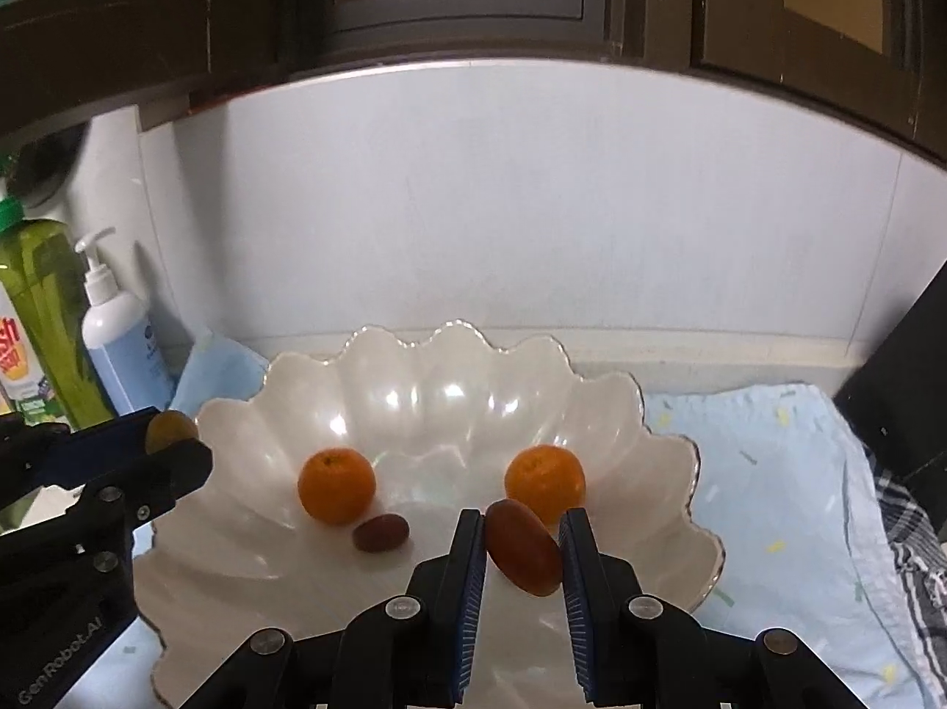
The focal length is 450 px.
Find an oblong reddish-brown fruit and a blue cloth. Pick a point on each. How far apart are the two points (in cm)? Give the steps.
Oblong reddish-brown fruit: at (524, 546), depth ≈ 10.9 cm
Blue cloth: at (773, 482), depth ≈ 27.0 cm
Offset in the image plane ≈ 17.1 cm
Depth offset = 27.0 - 10.9 = 16.1 cm
Straight-line distance = √(offset in the image plane² + depth offset²) = √(17.1² + 16.1²) = 23.5 cm
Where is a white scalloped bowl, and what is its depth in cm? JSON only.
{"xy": [428, 394], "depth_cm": 29.9}
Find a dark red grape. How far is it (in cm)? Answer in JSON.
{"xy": [382, 533], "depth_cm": 22.6}
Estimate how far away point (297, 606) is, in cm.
19.6
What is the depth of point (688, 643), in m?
0.06
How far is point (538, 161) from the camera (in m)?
0.25
